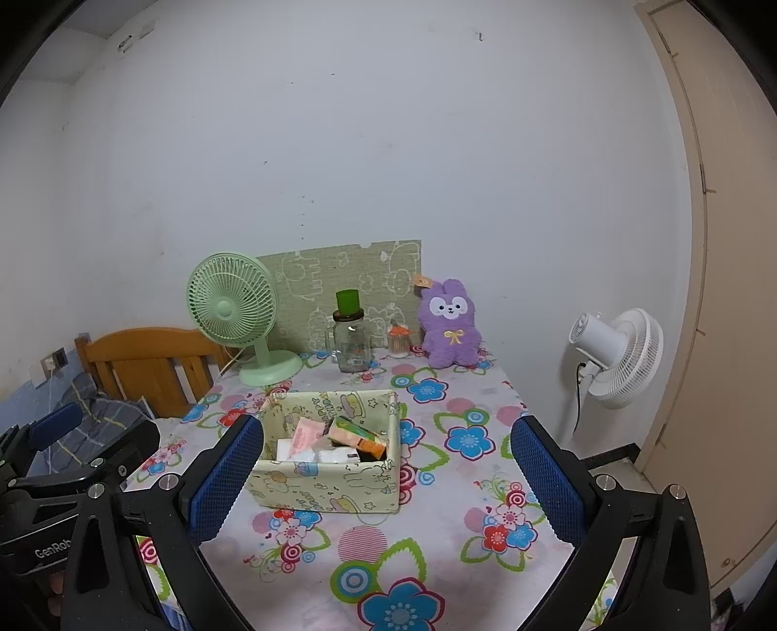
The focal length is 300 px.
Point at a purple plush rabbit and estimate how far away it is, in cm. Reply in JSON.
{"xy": [446, 314], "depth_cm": 69.2}
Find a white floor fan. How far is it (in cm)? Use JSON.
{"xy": [624, 351], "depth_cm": 60.5}
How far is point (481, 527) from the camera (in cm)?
29.3
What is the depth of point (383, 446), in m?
0.359
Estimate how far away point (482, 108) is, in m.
0.600
